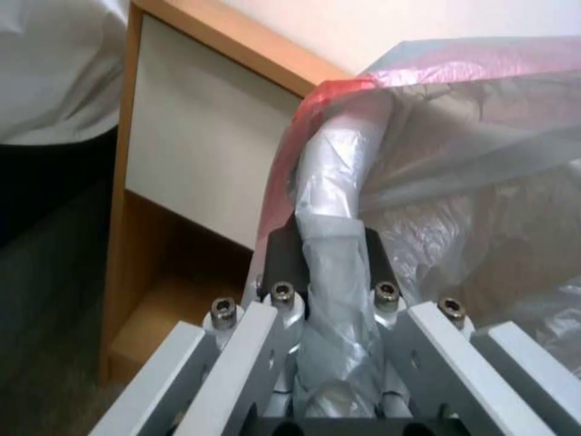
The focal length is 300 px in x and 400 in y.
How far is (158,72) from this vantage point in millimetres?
275

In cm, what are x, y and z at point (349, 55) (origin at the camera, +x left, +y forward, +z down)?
(-11.0, 55.2, -22.8)

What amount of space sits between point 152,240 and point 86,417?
20.6cm

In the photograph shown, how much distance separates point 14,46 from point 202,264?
428mm

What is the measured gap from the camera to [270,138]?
289 millimetres

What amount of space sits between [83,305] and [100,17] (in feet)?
1.17

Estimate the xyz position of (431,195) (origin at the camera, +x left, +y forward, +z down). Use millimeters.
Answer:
(-73, 153, -9)

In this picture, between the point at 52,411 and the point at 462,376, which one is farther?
the point at 52,411

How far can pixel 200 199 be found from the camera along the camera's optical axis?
1.052ft

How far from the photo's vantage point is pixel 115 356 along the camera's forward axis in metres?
0.43

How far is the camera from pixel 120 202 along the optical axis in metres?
0.33

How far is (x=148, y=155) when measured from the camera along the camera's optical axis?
307 mm

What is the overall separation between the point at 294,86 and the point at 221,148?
0.09 meters

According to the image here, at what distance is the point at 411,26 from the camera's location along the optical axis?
53.0 cm

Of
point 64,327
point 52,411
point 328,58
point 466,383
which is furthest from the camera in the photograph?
point 328,58

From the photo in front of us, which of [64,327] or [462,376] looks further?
[64,327]

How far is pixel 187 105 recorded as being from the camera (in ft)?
0.94

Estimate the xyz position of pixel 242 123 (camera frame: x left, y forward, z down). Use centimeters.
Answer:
(4.7, 28.7, -6.9)

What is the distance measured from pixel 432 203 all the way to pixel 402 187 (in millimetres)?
20

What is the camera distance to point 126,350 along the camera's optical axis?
43.4 centimetres

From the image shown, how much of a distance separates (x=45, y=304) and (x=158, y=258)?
16.9cm

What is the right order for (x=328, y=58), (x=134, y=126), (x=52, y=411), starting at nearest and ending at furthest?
(x=134, y=126), (x=52, y=411), (x=328, y=58)

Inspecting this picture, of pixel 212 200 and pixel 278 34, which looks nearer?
pixel 212 200
